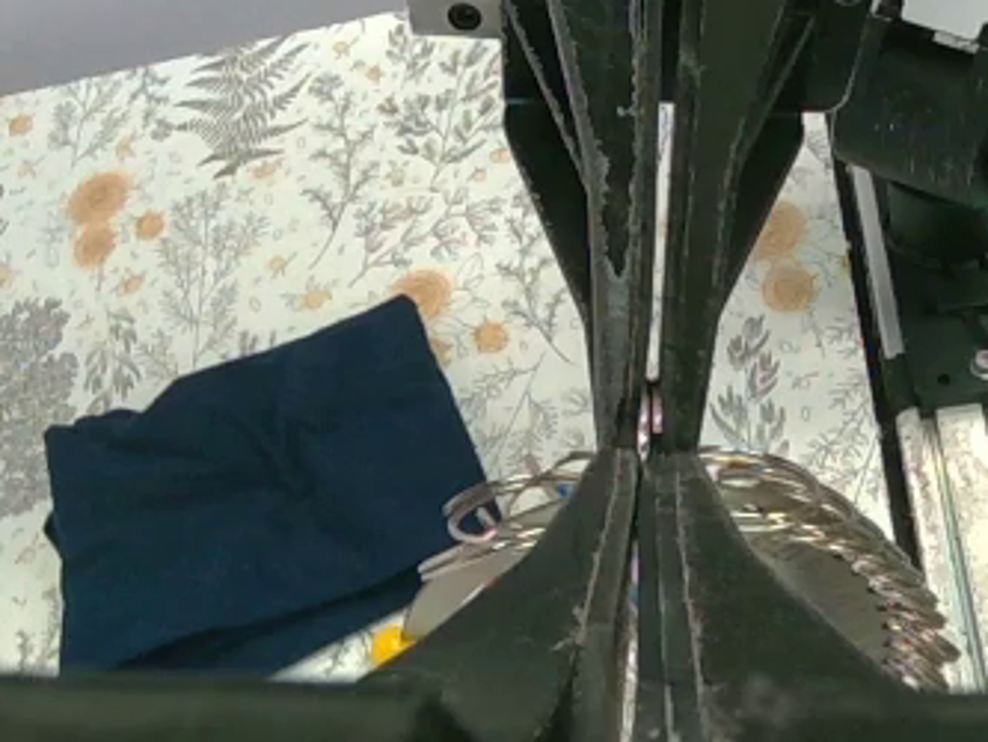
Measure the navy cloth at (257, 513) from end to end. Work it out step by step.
Actual size ≈ 21.4 cm
Edge pixels: (63, 585), (467, 437)
Size in the image = sqrt((467 - 63)^2 + (585 - 437)^2) = 430 px
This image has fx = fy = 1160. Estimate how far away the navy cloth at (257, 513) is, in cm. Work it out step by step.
Depth = focal length * actual size / size in the image = 1160 * 21.4 / 430 = 57.7 cm
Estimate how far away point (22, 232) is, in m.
0.760
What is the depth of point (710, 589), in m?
0.095
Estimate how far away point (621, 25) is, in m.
0.144
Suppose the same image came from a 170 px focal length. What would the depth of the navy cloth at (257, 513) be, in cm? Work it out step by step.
Depth = focal length * actual size / size in the image = 170 * 21.4 / 430 = 8.5 cm
